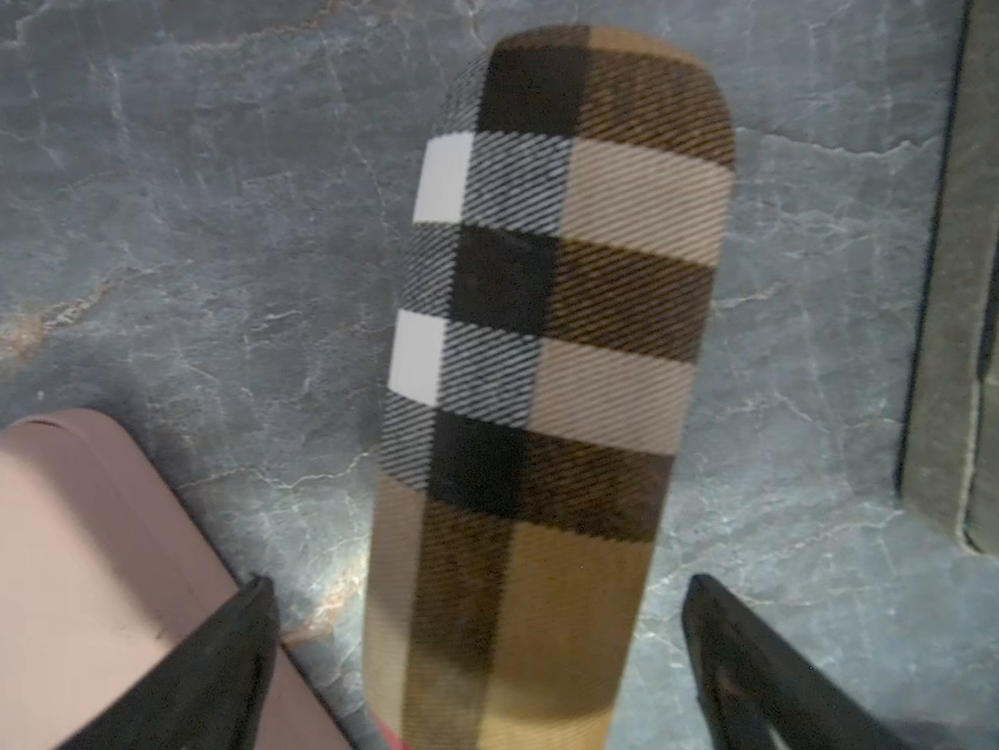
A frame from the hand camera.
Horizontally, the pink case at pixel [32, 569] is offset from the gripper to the left.
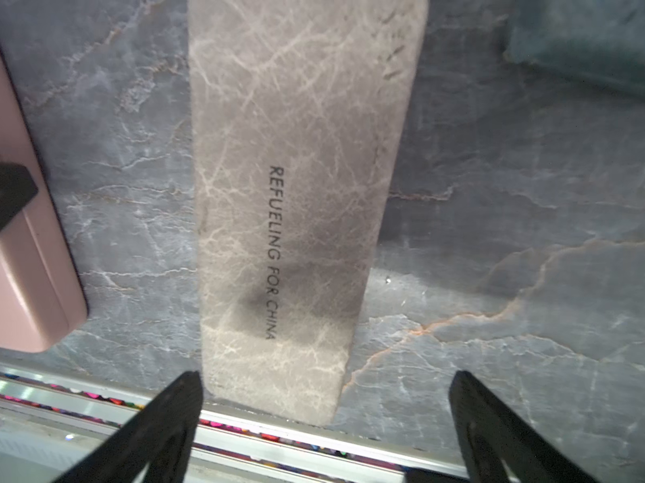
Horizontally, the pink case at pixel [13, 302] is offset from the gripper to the left.
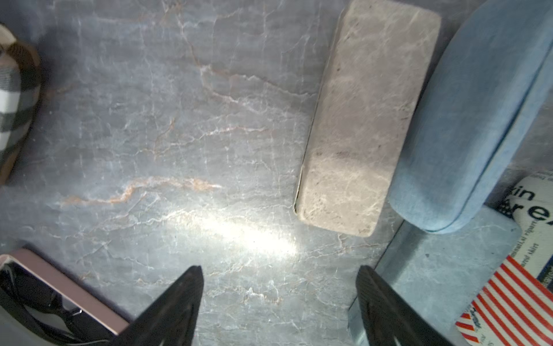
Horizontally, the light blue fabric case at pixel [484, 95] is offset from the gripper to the right.
